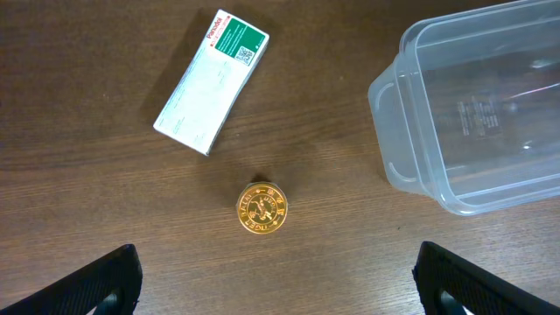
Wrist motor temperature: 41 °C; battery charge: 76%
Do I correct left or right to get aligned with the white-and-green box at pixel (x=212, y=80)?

Left.

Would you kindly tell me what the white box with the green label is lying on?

The white box is lying on a brown wooden surface.

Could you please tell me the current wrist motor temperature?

The wrist motor temperature is 41 °C.

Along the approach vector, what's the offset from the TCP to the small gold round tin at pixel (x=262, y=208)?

107 mm.

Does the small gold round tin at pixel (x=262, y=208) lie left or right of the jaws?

Left.

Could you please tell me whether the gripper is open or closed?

It is open.

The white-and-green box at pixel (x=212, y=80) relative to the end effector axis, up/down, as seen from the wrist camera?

Up 25 mm.

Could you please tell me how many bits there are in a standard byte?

Eight bits.

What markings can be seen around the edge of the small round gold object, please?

Dark lettering.

